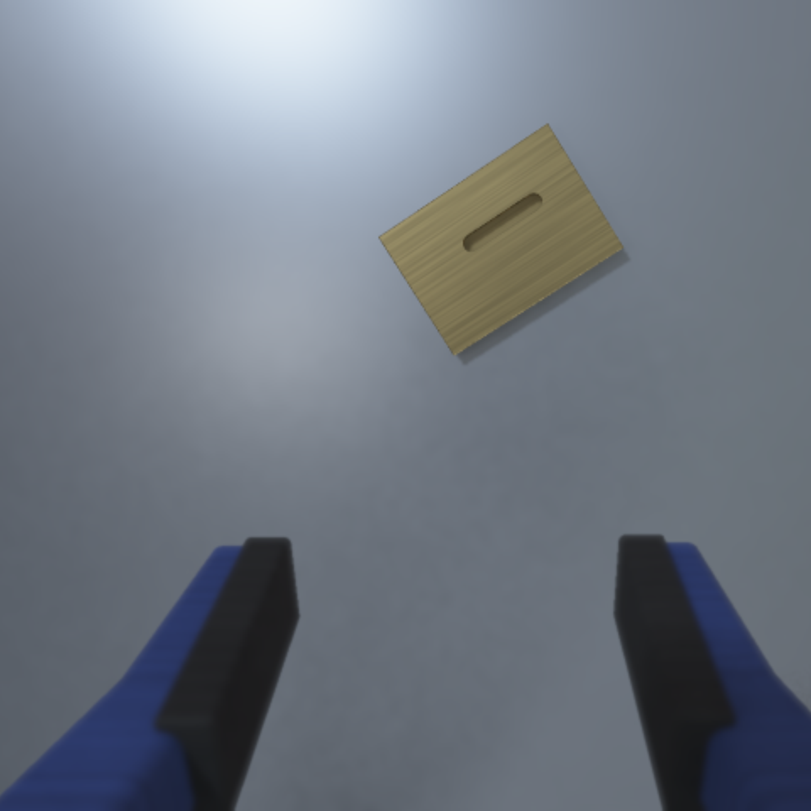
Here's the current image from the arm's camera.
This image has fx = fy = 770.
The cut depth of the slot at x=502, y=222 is 0.006 metres.
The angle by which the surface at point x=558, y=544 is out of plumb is 90°.
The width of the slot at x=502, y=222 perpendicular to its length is 0.007 metres.
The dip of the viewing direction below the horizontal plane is 78°.
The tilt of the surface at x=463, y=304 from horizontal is 0°.
